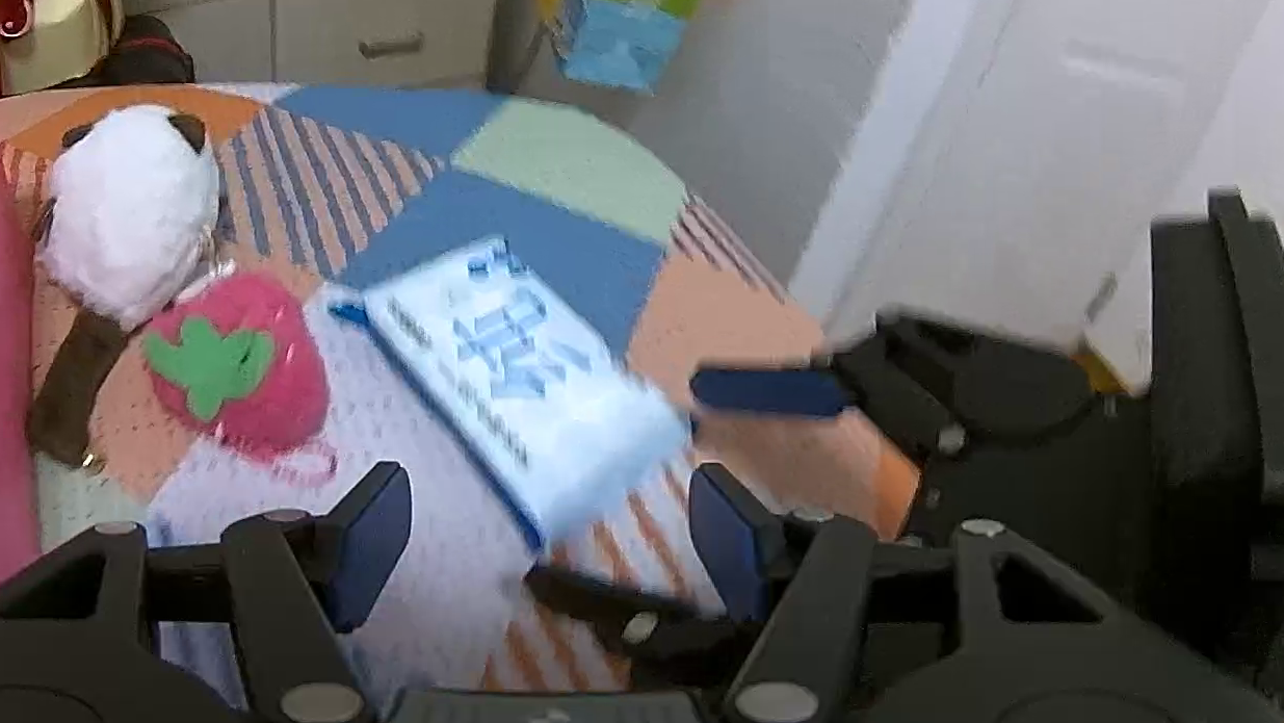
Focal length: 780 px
**Which way would a fan aimed from the pink strawberry plush at pixel (239, 364) at the blue-white tissue pack push the air, right or left as seen by the camera?
a. left b. right**
b

**Which side edge of the image is the blue-white tissue pack not nearer to than the white plush at pixel (135, 217), left or right?
a. left b. right**
a

**Suppose the picture is shown in a mirror. Does the pink strawberry plush at pixel (239, 364) then appear on the right?
a. no b. yes**
b

